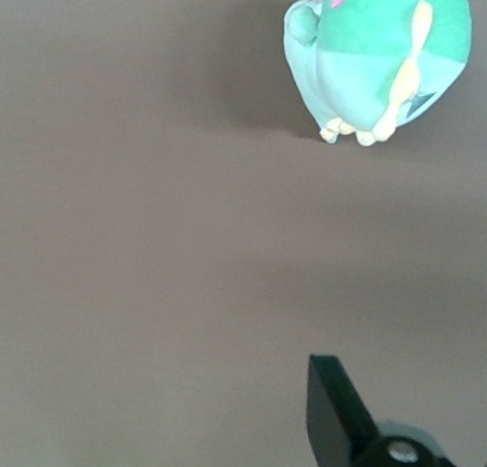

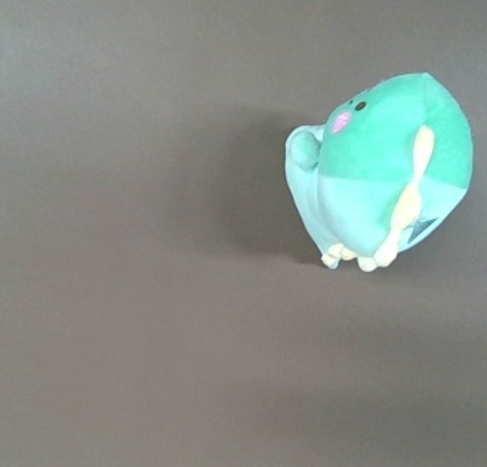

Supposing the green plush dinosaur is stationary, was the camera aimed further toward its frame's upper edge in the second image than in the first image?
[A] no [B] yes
B
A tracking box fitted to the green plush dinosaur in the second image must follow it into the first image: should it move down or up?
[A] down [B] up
B
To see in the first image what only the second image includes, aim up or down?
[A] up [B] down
A
